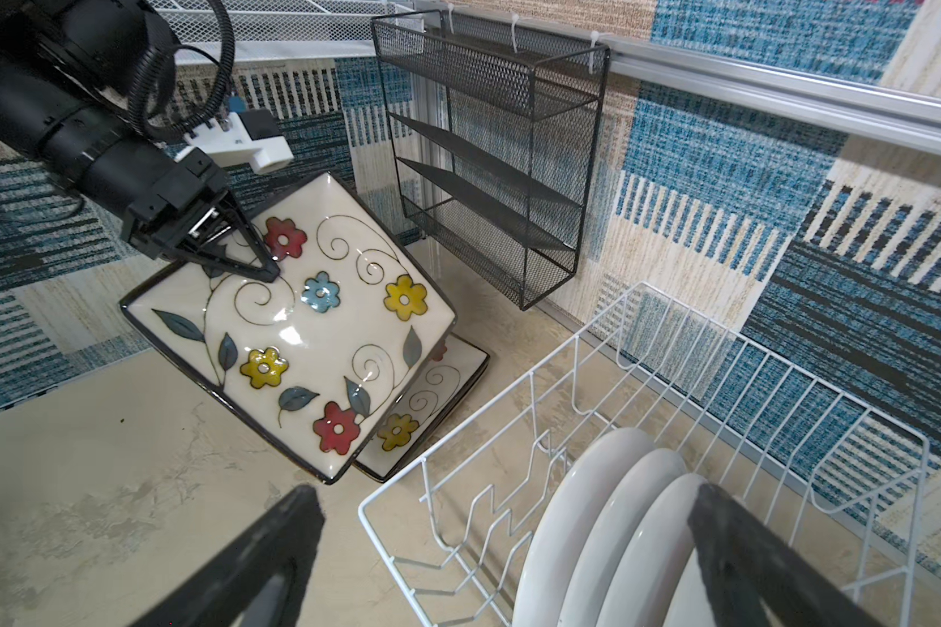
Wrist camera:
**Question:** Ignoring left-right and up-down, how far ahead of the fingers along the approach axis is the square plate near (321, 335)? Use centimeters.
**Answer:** 25.1

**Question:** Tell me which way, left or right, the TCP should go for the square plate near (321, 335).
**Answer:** left

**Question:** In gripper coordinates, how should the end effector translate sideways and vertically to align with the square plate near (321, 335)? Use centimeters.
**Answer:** 18.2 left; 11.0 down

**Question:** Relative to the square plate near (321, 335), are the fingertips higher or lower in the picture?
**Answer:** lower

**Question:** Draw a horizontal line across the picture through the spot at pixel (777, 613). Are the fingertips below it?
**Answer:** no

